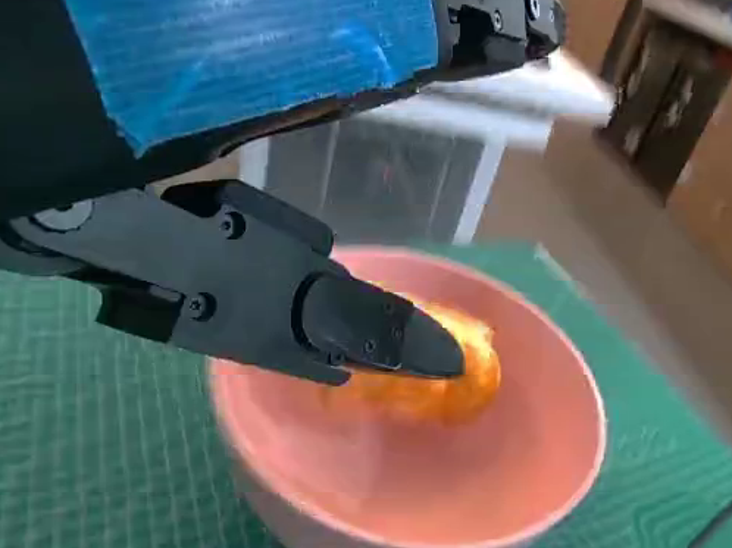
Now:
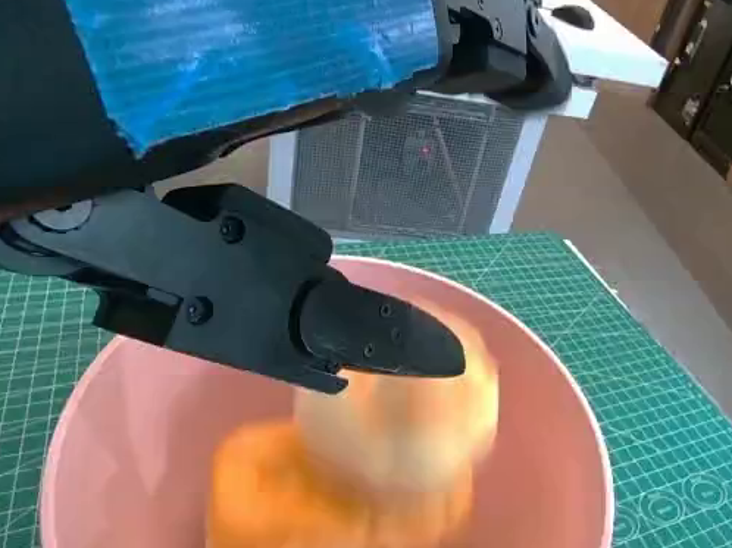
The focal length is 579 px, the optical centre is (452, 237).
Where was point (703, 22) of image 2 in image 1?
[642, 61]
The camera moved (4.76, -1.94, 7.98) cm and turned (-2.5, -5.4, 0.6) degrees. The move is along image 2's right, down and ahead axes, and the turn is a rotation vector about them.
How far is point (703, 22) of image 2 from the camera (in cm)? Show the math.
Same point in image 1: (642, 61)
Lens distortion: small
Corrected for the turn = (642, 61) rotated by (2.5, 5.4, -0.6) degrees = (706, 24)
Shift in x = 706 - 703 = 3 px, too small to triangulate
Depth by eye ≈ 290.6 cm
